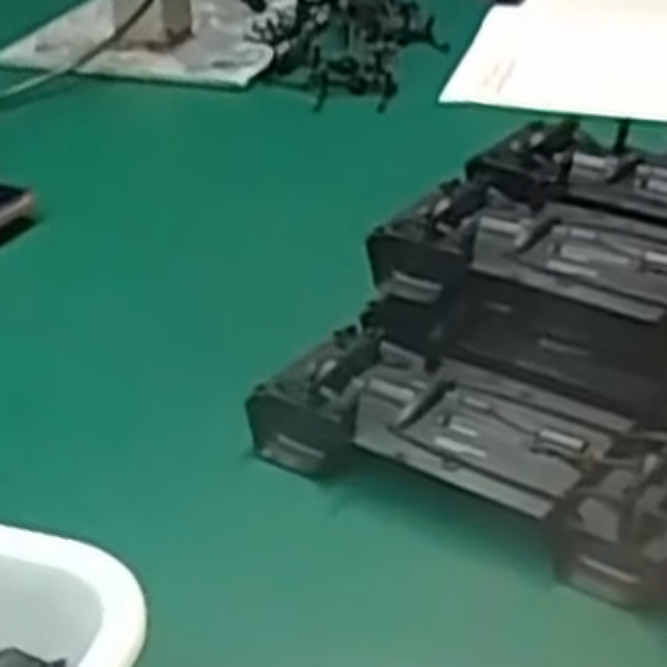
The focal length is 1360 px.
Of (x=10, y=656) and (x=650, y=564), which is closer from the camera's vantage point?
(x=10, y=656)

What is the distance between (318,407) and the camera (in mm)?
523

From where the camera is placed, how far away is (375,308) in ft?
1.879

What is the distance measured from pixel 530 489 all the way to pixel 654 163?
223mm

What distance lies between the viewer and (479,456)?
0.492 metres

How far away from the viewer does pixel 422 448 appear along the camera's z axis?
0.496 metres

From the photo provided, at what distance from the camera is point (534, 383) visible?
53.1cm

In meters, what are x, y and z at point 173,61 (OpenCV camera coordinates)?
(-0.108, -0.184, 0.921)

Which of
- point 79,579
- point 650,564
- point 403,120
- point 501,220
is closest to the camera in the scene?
point 79,579

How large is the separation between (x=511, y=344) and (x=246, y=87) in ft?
1.346

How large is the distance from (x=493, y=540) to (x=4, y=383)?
0.340 m

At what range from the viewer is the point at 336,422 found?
51.4 centimetres

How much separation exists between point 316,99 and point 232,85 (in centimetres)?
6.6

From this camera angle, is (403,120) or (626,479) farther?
(403,120)

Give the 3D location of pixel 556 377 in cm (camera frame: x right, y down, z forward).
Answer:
(8.5, 1.7, 53.4)

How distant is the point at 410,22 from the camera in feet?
3.146

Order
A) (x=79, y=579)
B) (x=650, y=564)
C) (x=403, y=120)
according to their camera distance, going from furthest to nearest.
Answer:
1. (x=403, y=120)
2. (x=650, y=564)
3. (x=79, y=579)

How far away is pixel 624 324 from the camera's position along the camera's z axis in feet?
1.717

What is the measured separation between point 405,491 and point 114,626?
0.158 meters

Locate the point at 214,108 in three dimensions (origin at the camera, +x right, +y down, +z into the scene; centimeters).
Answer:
(-7.8, -14.8, 89.9)

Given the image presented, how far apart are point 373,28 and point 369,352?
0.454 meters

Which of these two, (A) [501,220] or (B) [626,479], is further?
(A) [501,220]

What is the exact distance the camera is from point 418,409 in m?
0.519
